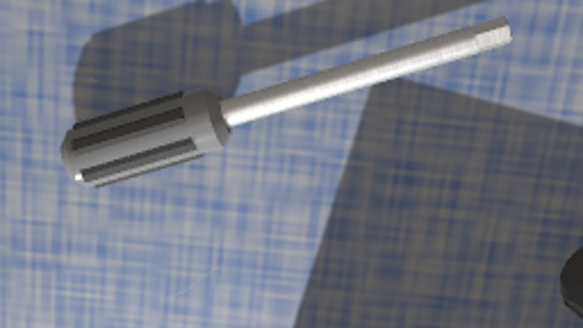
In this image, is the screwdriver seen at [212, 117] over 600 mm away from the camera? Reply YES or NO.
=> NO
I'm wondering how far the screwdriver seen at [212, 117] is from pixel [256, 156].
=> 28 mm
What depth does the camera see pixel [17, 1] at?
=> 254 mm
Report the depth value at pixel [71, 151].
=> 252 mm
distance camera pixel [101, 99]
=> 265 mm
